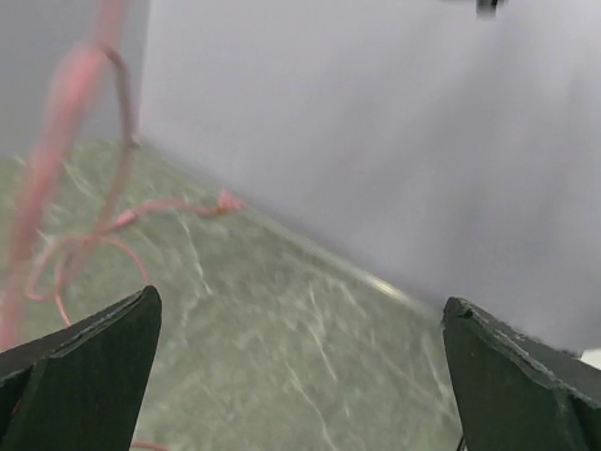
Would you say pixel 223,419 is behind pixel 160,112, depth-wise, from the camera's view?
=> No.
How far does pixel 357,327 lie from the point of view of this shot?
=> About 607 mm.
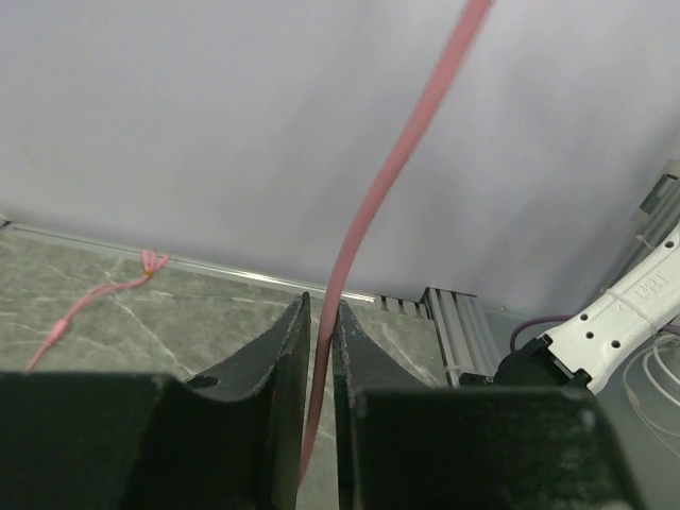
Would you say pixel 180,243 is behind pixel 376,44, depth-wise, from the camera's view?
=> Yes.
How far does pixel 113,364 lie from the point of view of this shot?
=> About 463 mm.
